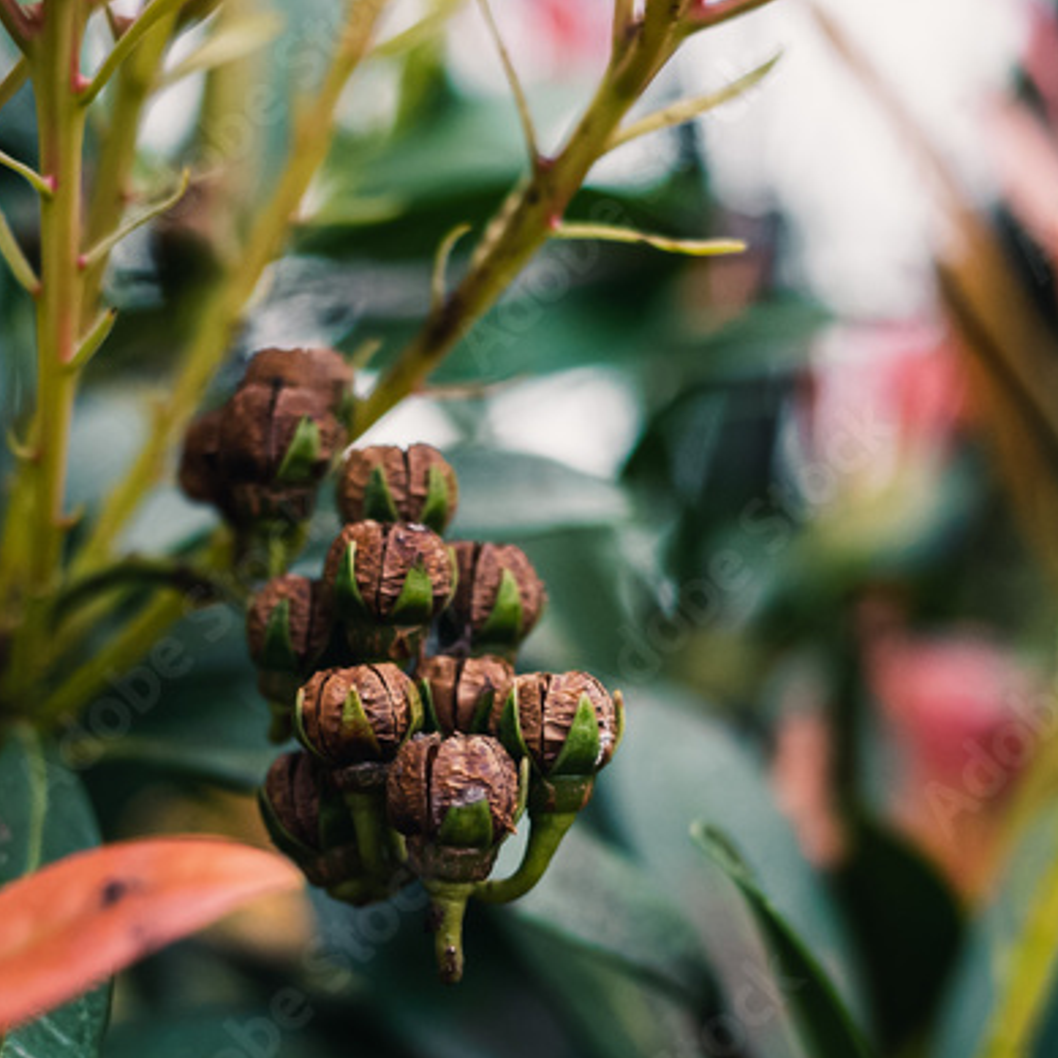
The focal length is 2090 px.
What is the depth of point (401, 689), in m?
0.098
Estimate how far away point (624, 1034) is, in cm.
15.1
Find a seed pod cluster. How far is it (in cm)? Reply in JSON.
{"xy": [417, 703], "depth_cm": 9.8}
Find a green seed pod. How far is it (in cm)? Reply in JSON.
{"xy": [270, 439], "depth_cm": 10.7}
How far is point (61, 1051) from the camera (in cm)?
9.8
